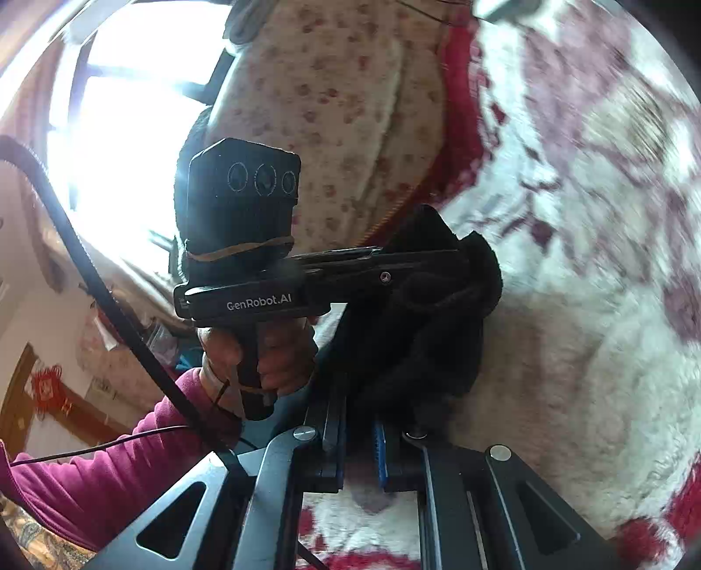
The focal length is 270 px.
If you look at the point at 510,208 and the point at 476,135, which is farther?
the point at 476,135

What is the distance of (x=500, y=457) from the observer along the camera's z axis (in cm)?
6.1

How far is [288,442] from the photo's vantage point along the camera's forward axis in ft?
0.243

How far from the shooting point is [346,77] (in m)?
0.372

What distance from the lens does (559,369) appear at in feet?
0.301

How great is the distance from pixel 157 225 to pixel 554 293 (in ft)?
6.170

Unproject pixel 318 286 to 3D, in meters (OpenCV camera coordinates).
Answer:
(-0.015, -0.009, 0.118)

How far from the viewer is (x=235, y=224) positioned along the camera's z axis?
142 mm

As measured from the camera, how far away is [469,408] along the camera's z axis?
0.419 ft

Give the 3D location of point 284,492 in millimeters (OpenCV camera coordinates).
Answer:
(-17, 45, 54)

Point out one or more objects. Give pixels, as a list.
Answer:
- magenta sleeve (110, 461)
- black cable (110, 316)

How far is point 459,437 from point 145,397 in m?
2.122

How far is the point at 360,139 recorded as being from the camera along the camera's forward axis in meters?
0.414

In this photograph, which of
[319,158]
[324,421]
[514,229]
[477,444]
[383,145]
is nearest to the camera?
[324,421]

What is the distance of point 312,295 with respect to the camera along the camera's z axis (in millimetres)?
118

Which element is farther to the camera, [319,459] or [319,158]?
[319,158]

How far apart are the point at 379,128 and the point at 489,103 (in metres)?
0.244
